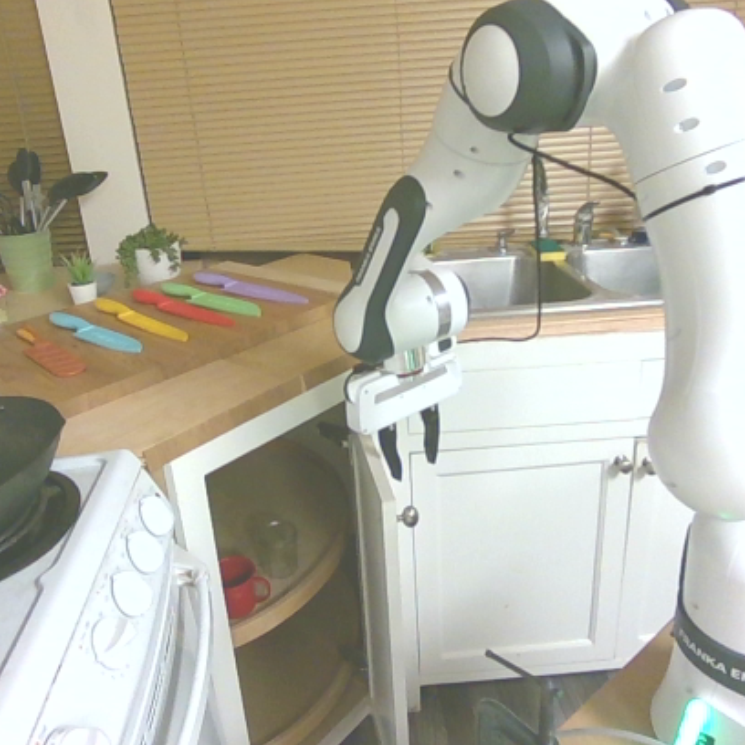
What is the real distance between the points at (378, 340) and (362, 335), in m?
0.021
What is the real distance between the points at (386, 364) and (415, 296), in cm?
15.3
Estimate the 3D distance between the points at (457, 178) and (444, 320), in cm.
22.0
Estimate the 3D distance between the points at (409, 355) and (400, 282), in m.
0.203
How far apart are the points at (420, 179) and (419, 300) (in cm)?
17.6
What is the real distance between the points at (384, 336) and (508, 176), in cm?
24.0
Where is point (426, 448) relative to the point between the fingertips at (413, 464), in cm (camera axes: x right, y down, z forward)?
2.1, -2.3, 1.4
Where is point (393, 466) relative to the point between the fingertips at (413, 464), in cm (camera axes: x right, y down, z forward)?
-3.3, -0.1, -2.7
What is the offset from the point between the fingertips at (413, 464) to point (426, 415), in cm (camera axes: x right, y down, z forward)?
1.8, -7.6, -1.2
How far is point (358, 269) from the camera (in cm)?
85.4
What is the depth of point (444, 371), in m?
1.090
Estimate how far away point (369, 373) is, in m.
1.021
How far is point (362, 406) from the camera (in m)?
1.005
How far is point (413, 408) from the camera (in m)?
1.062
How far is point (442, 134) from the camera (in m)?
0.726
